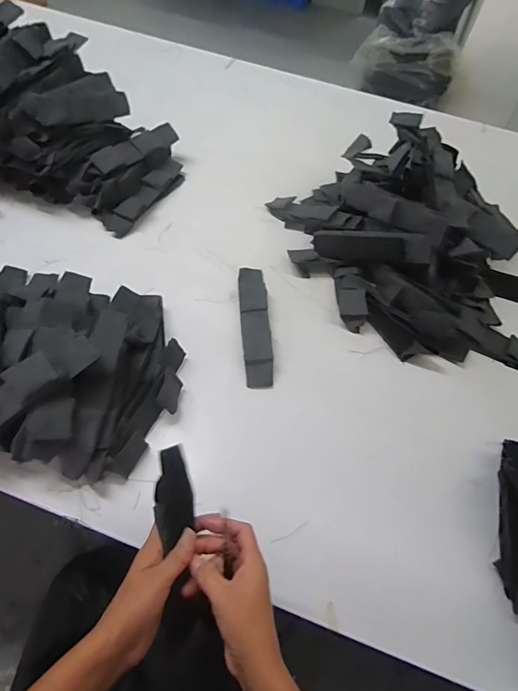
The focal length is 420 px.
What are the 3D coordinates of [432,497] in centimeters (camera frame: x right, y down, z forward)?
(23.4, 20.4, 57.6)

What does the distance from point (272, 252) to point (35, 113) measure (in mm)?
474

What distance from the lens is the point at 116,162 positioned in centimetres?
81.6

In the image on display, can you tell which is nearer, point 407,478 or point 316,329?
point 407,478

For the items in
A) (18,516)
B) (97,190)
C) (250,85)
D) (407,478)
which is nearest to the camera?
(407,478)

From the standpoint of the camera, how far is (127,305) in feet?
2.19

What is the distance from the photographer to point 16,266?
754 mm

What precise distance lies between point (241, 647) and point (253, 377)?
0.36 m

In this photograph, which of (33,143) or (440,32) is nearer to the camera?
(33,143)

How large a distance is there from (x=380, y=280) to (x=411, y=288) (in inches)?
2.29

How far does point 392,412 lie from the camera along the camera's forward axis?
2.131ft

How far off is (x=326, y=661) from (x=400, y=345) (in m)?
1.06

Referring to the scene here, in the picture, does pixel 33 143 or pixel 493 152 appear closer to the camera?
pixel 33 143

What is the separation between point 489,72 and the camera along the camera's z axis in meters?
2.15

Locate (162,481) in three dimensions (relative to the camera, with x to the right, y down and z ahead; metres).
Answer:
(-0.095, 0.135, 0.423)

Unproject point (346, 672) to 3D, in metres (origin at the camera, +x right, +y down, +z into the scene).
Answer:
(0.252, 0.936, 1.242)

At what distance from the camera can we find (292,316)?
73.2 cm

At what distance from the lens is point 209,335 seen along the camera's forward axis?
69.4 centimetres

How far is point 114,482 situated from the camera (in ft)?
1.85

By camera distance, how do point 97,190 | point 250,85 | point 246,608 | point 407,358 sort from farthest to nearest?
point 250,85, point 97,190, point 407,358, point 246,608

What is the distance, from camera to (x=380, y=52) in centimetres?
199.0

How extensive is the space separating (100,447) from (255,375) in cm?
24.0

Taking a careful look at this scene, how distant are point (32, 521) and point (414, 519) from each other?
1.18 meters
